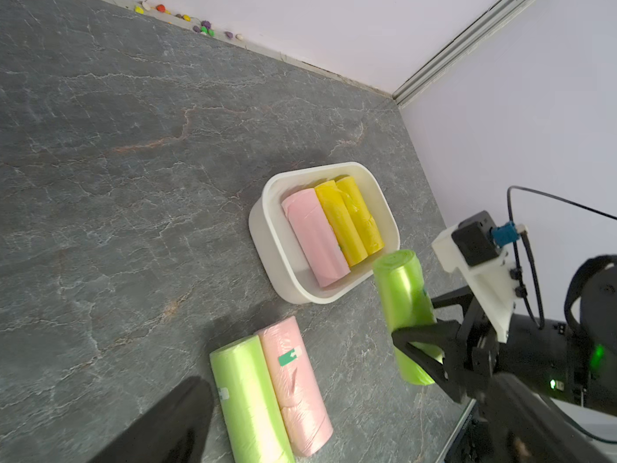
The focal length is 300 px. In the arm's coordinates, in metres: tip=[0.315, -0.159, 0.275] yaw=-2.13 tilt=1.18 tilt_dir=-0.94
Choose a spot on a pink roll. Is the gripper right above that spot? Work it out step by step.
Pink roll: at (309, 428)
Going straight down, the gripper lands at: (146, 411)
Gap right in the picture ≈ 0.149 m
Gap up in the picture ≈ -0.013 m
Picture right, in the arm's axes = (cos(yaw), sin(yaw)) = (cos(-2.13), sin(-2.13)) = (-0.531, -0.848)
Picture up, in the arm's axes = (-sin(yaw), cos(yaw)) = (0.848, -0.531)
Move = gap right * picture right + gap up * picture up = 0.149 * (-0.531, -0.848) + (-0.013) * (0.848, -0.531) = (-0.090, -0.119) m
New position = tip + move = (0.315, -0.159) + (-0.090, -0.119) = (0.225, -0.278) m
Length of the move = sqrt((-0.090)^2 + (-0.119)^2) = 0.149 m
Lined up (within 0.02 m)? 0.149 >= 0.02, so no
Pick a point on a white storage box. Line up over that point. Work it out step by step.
White storage box: at (277, 245)
Going straight down, the gripper lands at: (146, 411)
Gap right in the picture ≈ 0.077 m
Gap up in the picture ≈ 0.159 m
Picture right, in the arm's axes = (cos(yaw), sin(yaw)) = (cos(-2.13), sin(-2.13)) = (-0.531, -0.848)
Picture up, in the arm's axes = (-sin(yaw), cos(yaw)) = (0.848, -0.531)
Move = gap right * picture right + gap up * picture up = 0.077 * (-0.531, -0.848) + 0.159 * (0.848, -0.531) = (0.094, -0.150) m
New position = tip + move = (0.315, -0.159) + (0.094, -0.150) = (0.409, -0.309) m
Length of the move = sqrt(0.094^2 + (-0.150)^2) = 0.177 m
Already lined up (within 0.02 m)? 0.177 >= 0.02, so no
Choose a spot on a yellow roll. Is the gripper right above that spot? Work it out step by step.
Yellow roll: at (329, 196)
Going straight down, the gripper lands at: (146, 411)
Gap right in the picture ≈ 0.148 m
Gap up in the picture ≈ 0.258 m
Picture right, in the arm's axes = (cos(yaw), sin(yaw)) = (cos(-2.13), sin(-2.13)) = (-0.531, -0.848)
Picture up, in the arm's axes = (-sin(yaw), cos(yaw)) = (0.848, -0.531)
Move = gap right * picture right + gap up * picture up = 0.148 * (-0.531, -0.848) + 0.258 * (0.848, -0.531) = (0.140, -0.263) m
New position = tip + move = (0.315, -0.159) + (0.140, -0.263) = (0.455, -0.422) m
Length of the move = sqrt(0.140^2 + (-0.263)^2) = 0.298 m
Lined up (within 0.02 m)? 0.298 >= 0.02, so no
